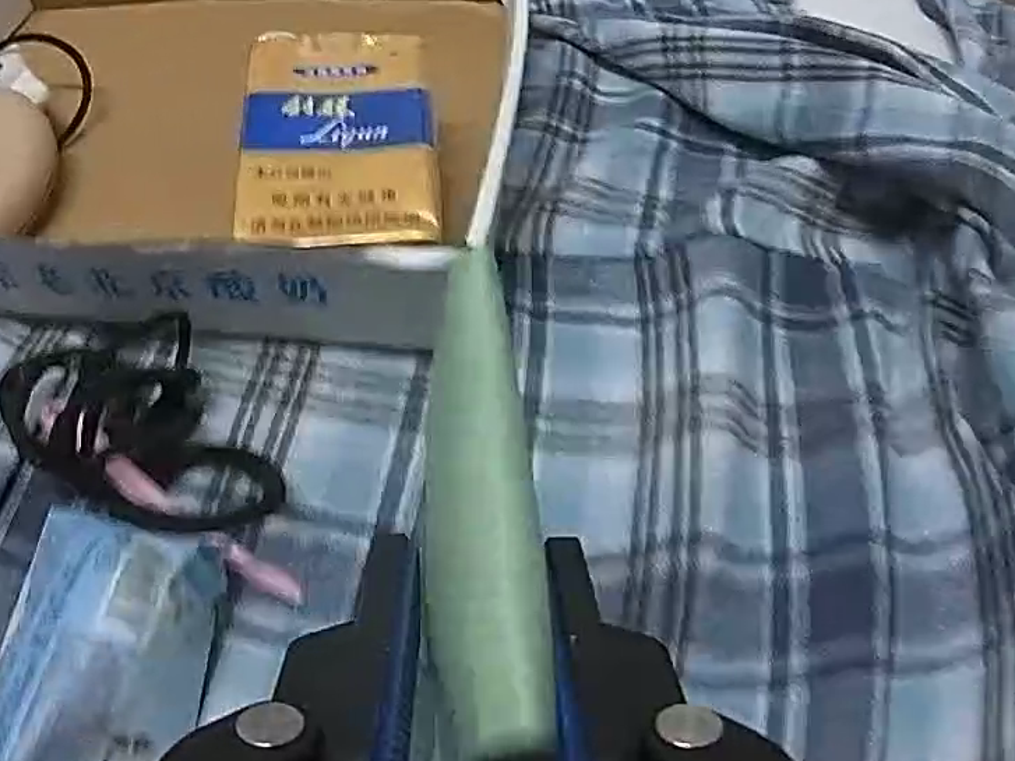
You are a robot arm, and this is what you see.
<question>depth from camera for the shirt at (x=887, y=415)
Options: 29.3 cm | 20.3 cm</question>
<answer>20.3 cm</answer>
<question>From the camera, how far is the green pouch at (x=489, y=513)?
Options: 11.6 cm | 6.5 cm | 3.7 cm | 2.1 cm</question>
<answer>11.6 cm</answer>
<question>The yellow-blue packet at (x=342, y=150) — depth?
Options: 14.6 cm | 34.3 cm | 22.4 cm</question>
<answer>22.4 cm</answer>
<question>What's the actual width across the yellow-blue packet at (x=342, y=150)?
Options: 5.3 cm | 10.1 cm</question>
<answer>5.3 cm</answer>
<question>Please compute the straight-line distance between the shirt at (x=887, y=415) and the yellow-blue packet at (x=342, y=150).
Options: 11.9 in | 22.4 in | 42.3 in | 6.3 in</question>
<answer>6.3 in</answer>
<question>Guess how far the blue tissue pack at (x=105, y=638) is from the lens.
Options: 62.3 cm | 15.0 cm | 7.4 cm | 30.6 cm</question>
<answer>15.0 cm</answer>
